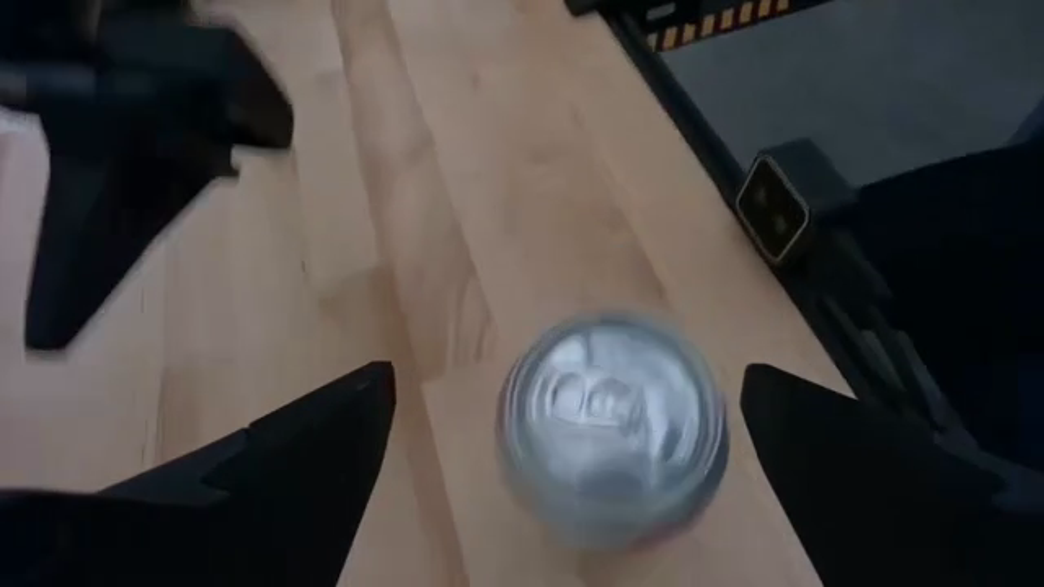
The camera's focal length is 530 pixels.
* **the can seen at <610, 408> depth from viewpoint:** 14 cm.
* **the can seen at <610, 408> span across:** 6 cm.
